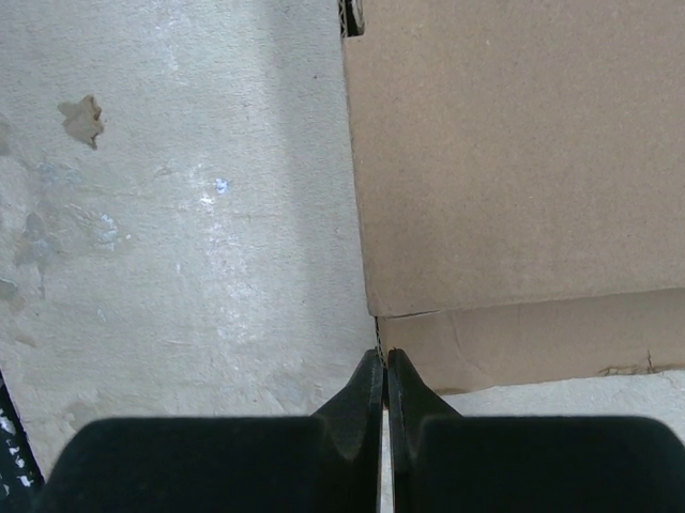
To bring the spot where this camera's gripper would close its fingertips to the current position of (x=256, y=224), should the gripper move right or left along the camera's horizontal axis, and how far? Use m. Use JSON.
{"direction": "left", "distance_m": 0.044}

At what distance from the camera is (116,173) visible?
168 millimetres

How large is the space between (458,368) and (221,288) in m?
0.093

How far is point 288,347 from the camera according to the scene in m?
0.179

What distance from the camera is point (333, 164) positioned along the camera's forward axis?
16.2 cm

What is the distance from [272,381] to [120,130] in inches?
4.08

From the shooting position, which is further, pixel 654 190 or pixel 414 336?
pixel 414 336

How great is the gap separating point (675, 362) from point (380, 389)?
0.460 ft

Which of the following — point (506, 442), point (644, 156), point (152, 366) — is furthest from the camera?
point (152, 366)

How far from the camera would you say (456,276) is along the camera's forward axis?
0.104 metres

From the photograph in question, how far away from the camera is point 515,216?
10.1cm

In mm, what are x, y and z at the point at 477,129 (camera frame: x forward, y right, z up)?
(99, 29, 28)

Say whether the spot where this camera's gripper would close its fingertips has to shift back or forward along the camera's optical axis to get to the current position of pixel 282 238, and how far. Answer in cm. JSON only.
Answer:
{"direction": "forward", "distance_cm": 2.2}

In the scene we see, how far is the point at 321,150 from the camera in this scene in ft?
0.530

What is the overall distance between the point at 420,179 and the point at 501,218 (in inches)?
0.80

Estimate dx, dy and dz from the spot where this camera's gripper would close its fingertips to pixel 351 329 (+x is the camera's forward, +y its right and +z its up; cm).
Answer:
(2.9, -1.1, 0.1)

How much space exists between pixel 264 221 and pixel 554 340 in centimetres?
11.6

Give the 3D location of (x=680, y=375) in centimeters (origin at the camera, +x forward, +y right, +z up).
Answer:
(17.3, 13.7, -4.9)

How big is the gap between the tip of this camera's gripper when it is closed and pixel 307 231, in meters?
0.050

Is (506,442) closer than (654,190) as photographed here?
Yes

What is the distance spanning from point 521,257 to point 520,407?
105 millimetres

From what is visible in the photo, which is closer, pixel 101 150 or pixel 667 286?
pixel 667 286

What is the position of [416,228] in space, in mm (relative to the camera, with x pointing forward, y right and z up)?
(103, 17, 6)

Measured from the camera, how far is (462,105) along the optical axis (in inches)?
3.86

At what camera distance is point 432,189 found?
0.332ft

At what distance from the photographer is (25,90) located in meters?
0.163

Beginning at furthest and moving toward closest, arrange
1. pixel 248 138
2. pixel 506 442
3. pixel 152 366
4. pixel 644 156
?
pixel 152 366, pixel 248 138, pixel 644 156, pixel 506 442
